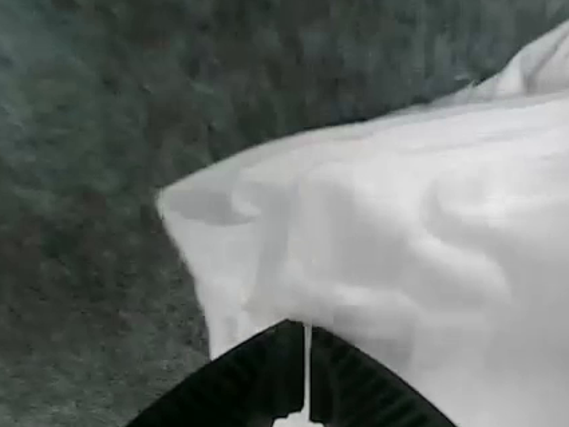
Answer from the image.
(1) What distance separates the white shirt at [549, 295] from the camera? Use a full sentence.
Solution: The depth of the white shirt at [549, 295] is 5.5 inches.
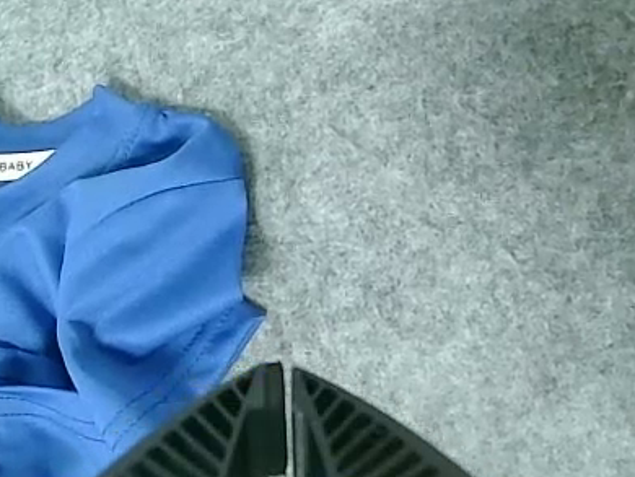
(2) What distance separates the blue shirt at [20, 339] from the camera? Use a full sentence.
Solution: The depth of the blue shirt at [20, 339] is 11.0 inches.
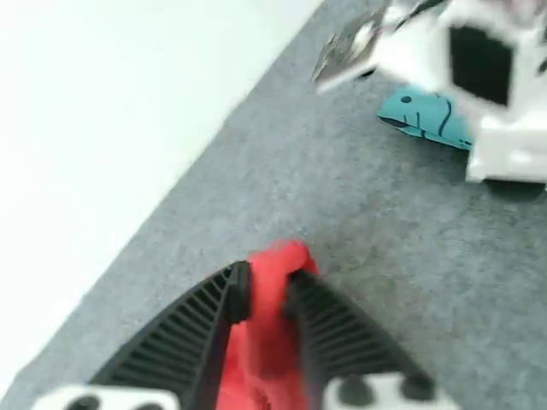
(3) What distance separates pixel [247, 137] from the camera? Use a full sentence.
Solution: The depth of pixel [247, 137] is 19.8 inches.
